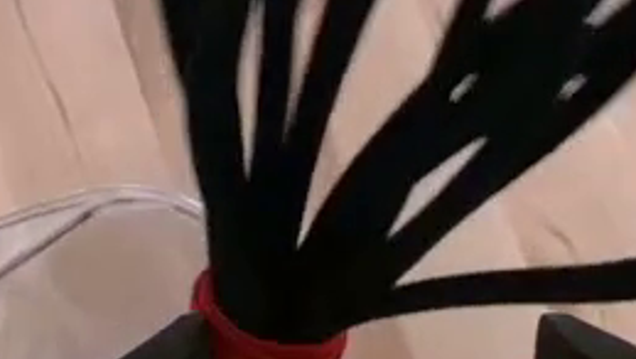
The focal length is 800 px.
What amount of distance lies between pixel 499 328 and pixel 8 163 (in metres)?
0.16

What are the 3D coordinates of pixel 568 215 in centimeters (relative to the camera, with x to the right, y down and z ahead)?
(7.5, 1.1, 24.0)

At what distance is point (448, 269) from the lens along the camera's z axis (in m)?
0.23

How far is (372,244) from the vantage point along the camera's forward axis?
10.4cm

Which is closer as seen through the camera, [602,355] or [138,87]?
[602,355]

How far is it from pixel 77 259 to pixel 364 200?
155 millimetres

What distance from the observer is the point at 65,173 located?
24.3cm

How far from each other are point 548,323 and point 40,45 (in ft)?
0.66

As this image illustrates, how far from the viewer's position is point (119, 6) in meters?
0.26

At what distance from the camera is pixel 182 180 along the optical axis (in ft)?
0.80

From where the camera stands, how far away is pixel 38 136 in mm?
246

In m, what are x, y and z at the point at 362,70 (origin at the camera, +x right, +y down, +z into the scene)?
(0.014, -0.034, 0.253)

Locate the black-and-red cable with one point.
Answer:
(514, 33)

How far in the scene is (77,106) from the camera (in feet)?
0.82

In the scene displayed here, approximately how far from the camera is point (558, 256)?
23.6 cm

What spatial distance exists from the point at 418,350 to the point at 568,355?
133mm

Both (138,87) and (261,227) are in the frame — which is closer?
(261,227)
